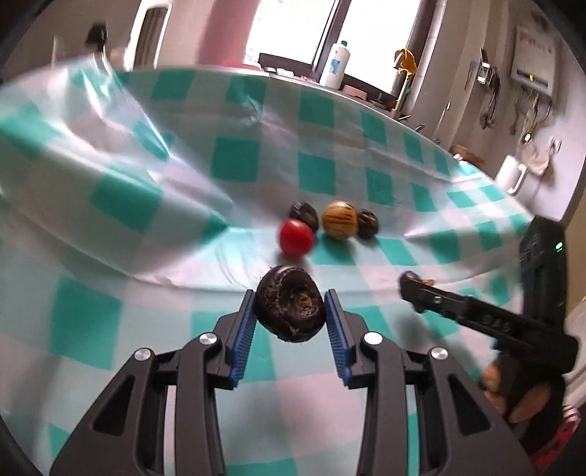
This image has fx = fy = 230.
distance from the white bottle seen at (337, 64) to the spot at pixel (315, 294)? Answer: 1.020 m
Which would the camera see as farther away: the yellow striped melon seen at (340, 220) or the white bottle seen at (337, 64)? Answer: the white bottle
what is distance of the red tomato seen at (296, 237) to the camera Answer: 0.216 m
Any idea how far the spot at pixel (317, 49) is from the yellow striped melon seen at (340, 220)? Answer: 1.043 m
